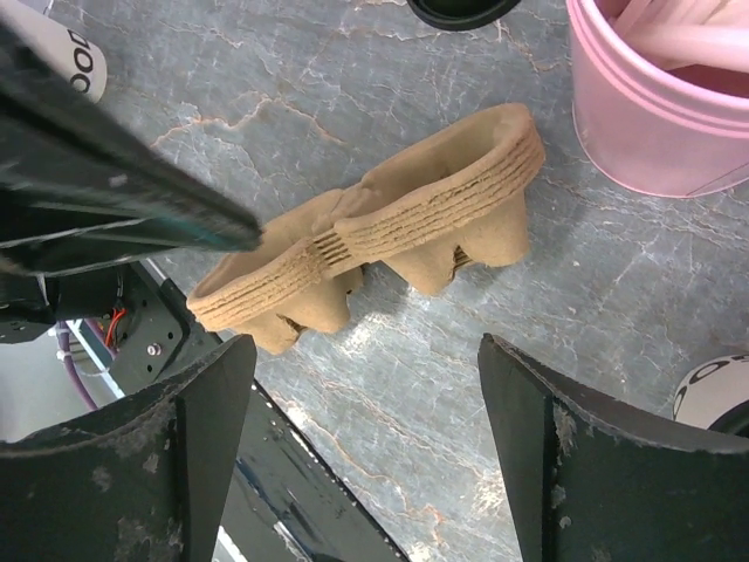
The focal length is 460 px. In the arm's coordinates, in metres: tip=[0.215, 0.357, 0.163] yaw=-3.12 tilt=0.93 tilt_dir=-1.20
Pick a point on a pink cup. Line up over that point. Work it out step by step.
Pink cup: at (664, 135)
Going straight down, the gripper lands at: (470, 312)
Gap right in the picture: about 0.086 m
Gap up in the picture: about 0.064 m
Picture right, in the arm's axes = (cos(yaw), sin(yaw)) = (cos(-3.12), sin(-3.12)) = (-1.000, -0.022)
Picture up, in the arm's axes = (-sin(yaw), cos(yaw)) = (0.022, -1.000)
Move = gap right * picture right + gap up * picture up = 0.086 * (-1.000, -0.022) + 0.064 * (0.022, -1.000) = (-0.085, -0.066) m
Goal = tip + move = (0.215, 0.357) + (-0.085, -0.066) = (0.130, 0.291) m
Distance to move = sqrt((-0.085)^2 + (-0.066)^2) = 0.108 m
Lined up before moving (within 0.02 m)? 0.108 >= 0.02, so no
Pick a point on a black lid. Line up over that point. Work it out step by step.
Black lid: at (480, 16)
Going straight down, the gripper lands at: (470, 312)
Gap right in the picture: about 0.010 m
Gap up in the picture: about 0.174 m
Picture right, in the arm's axes = (cos(yaw), sin(yaw)) = (cos(-3.12), sin(-3.12)) = (-1.000, -0.022)
Picture up, in the arm's axes = (-sin(yaw), cos(yaw)) = (0.022, -1.000)
Move = gap right * picture right + gap up * picture up = 0.010 * (-1.000, -0.022) + 0.174 * (0.022, -1.000) = (-0.006, -0.174) m
Goal = tip + move = (0.215, 0.357) + (-0.006, -0.174) = (0.209, 0.183) m
Distance to move = sqrt((-0.006)^2 + (-0.174)^2) = 0.174 m
Lined up before moving (within 0.02 m)? 0.174 >= 0.02, so no
